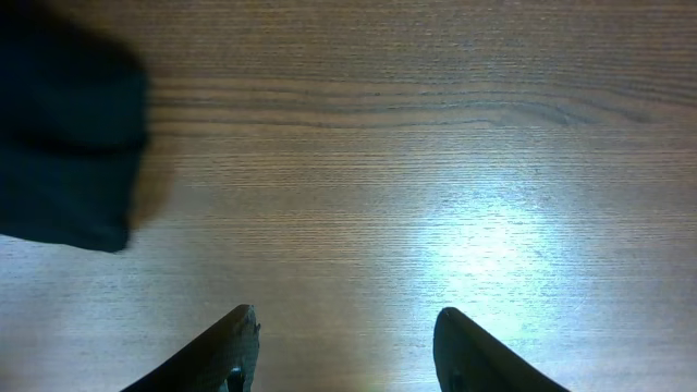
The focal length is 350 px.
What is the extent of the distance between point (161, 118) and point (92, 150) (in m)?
0.051

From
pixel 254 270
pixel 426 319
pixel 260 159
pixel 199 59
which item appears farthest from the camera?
pixel 426 319

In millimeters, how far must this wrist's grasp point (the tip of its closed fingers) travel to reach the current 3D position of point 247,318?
25

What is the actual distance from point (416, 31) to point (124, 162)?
0.206 metres

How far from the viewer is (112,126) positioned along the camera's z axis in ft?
0.737

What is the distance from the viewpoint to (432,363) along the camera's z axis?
0.317 m

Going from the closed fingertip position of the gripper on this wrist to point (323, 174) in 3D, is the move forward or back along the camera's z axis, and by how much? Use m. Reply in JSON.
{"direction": "forward", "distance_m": 0.149}

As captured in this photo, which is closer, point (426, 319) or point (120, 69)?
point (120, 69)

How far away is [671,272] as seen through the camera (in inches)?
11.08

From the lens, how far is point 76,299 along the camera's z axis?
11.19 inches

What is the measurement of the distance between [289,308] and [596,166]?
0.830 ft

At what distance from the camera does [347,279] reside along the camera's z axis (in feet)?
0.915

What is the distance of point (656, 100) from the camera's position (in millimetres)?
226

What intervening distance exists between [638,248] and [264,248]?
0.289 metres

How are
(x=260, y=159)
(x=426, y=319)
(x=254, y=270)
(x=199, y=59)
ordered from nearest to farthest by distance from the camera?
(x=199, y=59)
(x=260, y=159)
(x=254, y=270)
(x=426, y=319)

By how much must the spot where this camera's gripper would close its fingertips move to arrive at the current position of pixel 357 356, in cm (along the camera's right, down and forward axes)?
(1.1, 10.9, 21.8)

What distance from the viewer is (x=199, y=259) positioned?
0.270 meters

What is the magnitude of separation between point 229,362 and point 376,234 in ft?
0.637

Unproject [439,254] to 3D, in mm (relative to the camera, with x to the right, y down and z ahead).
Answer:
(72, 46, 271)

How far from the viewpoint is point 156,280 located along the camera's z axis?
277mm

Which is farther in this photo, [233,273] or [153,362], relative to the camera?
[153,362]

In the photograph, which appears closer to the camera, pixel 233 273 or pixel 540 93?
pixel 540 93

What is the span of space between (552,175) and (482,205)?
0.168 ft

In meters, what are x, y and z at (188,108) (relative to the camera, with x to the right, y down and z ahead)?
(-0.100, -0.055, 0.225)

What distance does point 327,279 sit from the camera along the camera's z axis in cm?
27.9

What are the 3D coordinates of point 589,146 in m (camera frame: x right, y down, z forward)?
(0.166, -0.033, 0.238)

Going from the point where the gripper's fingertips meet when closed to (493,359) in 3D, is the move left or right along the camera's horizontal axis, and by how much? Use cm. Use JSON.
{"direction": "right", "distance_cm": 2.7}
